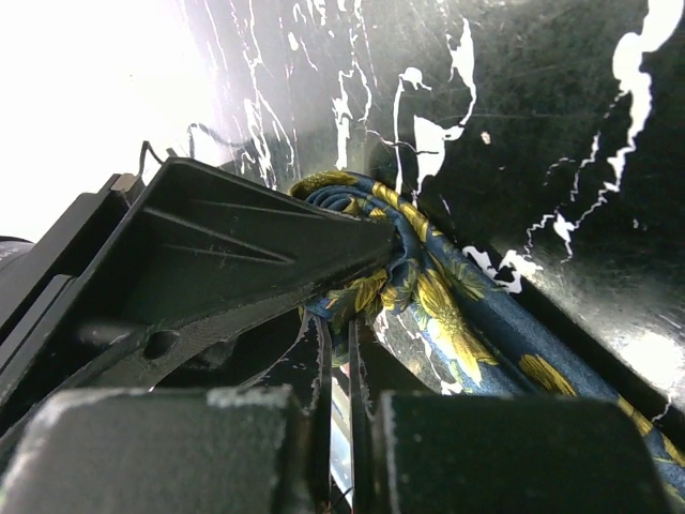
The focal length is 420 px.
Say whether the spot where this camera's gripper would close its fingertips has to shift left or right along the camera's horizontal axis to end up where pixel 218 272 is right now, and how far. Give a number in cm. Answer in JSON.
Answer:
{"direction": "left", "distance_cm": 3.8}

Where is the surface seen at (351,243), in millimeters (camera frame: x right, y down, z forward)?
(2, -6, 139)

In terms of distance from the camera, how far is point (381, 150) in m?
0.14

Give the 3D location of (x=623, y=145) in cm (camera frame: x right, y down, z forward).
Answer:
(5.0, -2.1, 7.5)

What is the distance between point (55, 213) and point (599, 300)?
0.95m

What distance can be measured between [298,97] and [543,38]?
0.404 ft

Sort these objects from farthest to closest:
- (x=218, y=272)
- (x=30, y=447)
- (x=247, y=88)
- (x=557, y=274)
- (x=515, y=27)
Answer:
(x=247, y=88)
(x=218, y=272)
(x=557, y=274)
(x=515, y=27)
(x=30, y=447)

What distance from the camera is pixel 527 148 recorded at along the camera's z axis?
0.09 metres

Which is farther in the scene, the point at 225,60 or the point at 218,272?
the point at 225,60

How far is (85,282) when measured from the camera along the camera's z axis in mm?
108

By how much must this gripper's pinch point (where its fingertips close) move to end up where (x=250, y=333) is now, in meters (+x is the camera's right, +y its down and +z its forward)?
(-0.035, 0.008, 0.013)

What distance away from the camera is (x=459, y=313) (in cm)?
13.7

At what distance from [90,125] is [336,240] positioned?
0.79 metres

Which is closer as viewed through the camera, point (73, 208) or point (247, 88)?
point (73, 208)

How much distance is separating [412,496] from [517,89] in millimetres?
86

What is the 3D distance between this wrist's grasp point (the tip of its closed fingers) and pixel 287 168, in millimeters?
117

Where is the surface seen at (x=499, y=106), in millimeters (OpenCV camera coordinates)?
(35, -35, 95)

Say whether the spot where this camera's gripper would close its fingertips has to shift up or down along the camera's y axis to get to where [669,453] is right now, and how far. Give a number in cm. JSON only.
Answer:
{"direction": "down", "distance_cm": 2.4}

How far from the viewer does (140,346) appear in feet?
0.34

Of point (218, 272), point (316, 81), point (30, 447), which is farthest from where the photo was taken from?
point (316, 81)

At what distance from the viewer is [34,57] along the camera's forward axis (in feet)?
2.08

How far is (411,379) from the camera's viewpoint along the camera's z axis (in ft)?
0.28

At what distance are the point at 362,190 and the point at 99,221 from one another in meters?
0.09

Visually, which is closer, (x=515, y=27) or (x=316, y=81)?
(x=515, y=27)

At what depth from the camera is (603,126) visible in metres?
0.08

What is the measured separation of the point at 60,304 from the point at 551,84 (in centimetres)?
12.3

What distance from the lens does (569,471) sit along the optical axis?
30 millimetres
